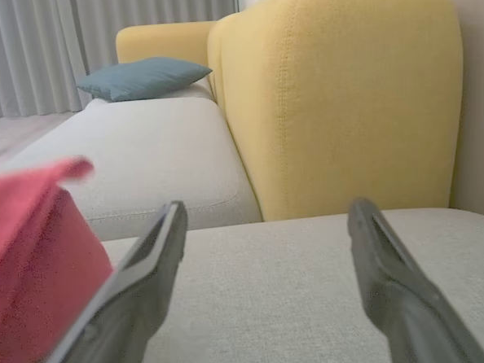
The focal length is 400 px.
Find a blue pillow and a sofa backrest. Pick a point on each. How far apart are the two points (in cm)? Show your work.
Blue pillow: pixel (140, 80), depth ≈ 167.1 cm
Sofa backrest: pixel (336, 57), depth ≈ 55.1 cm
Offset across the image ≈ 65.8 cm
Depth offset = 167.1 − 55.1 = 112.0 cm
Straight-line distance = √(offset across the image² + depth offset²) = √(65.8² + 112.0²) = 129.9 cm
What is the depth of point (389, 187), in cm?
62.6
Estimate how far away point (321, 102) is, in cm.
56.8
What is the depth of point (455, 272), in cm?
37.2
